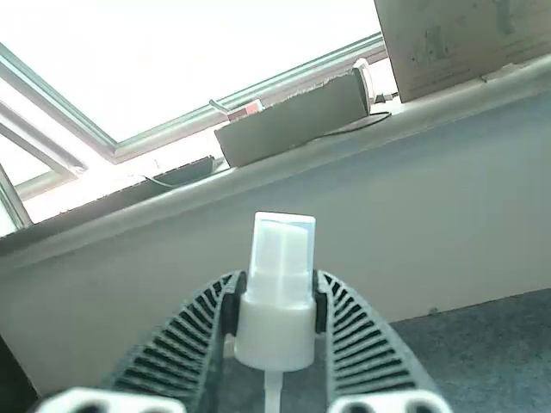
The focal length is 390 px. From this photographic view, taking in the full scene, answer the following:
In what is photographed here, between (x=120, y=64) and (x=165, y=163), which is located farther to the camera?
(x=165, y=163)

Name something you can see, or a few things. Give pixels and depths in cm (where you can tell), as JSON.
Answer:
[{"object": "white wall", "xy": [448, 224], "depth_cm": 46.5}, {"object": "long flat grey box", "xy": [293, 116], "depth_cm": 41.7}, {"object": "sill", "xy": [448, 105], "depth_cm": 39.3}, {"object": "brown board", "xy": [465, 39], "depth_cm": 40.4}, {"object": "wide window", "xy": [129, 69]}]

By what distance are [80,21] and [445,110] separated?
0.692m

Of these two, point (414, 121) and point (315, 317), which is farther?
point (414, 121)

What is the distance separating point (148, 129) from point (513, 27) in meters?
0.806

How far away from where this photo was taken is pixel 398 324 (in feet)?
1.669

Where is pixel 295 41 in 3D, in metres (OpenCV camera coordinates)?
(0.022, -0.345, 0.812)

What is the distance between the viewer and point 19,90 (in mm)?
793

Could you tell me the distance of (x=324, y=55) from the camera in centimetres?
83.1

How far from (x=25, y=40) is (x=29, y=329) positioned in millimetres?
549

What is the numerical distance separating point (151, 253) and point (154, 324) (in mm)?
124

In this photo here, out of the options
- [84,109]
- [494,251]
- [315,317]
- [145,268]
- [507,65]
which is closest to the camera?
[315,317]

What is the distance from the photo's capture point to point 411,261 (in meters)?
0.490

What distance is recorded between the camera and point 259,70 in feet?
2.828

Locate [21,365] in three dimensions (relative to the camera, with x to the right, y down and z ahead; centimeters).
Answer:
(-48.0, 29.0, 70.6)

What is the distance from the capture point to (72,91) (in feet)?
2.850

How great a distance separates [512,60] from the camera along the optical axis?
401 millimetres

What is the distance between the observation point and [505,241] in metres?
0.458
